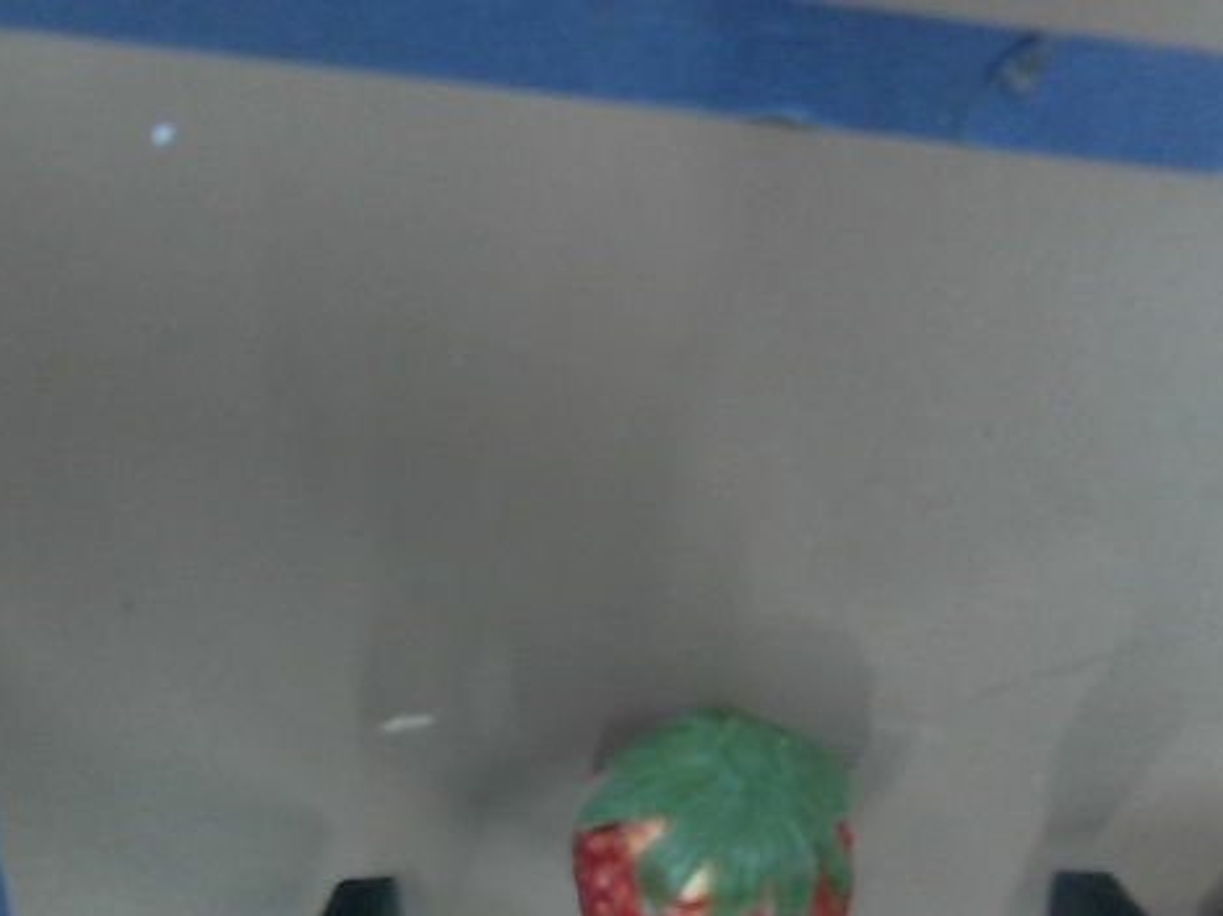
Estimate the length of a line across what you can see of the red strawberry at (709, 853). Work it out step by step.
Physical span ≈ 3.2 cm
Endpoints: (584, 812), (846, 899)
Span in the image = √((846 − 584)² + (899 − 812)²) = 276 px
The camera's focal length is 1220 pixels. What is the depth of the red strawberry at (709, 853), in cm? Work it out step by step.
Depth = focal length × physical span / span in the image = 1220 × 3.2 / 276 = 14.1 cm
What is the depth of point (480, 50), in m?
0.098
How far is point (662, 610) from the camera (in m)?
0.131
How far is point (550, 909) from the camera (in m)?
0.155
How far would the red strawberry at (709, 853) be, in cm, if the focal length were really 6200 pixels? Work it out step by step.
Depth = focal length × physical span / span in the image = 6200 × 3.2 / 276 = 71.9 cm
